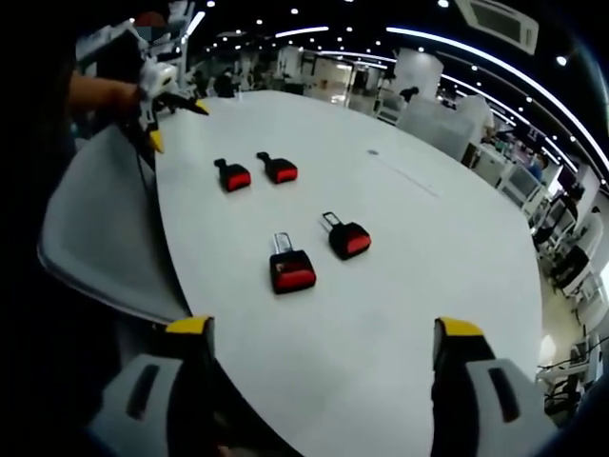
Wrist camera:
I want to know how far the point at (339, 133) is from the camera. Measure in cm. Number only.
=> 69.5
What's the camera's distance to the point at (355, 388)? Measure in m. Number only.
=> 0.163
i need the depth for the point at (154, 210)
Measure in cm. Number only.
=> 31.1
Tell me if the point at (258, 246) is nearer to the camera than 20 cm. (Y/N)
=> N
